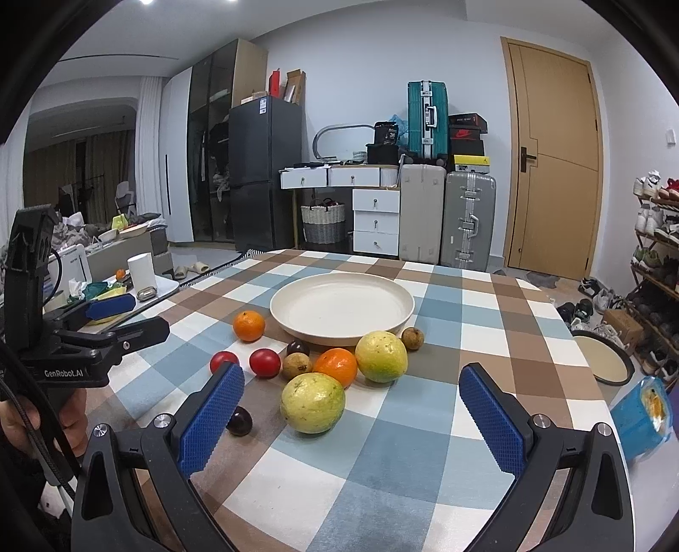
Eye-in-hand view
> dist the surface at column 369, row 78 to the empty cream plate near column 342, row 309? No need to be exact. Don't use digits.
One hundred nine inches
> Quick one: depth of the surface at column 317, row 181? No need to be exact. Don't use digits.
Eighty-three inches
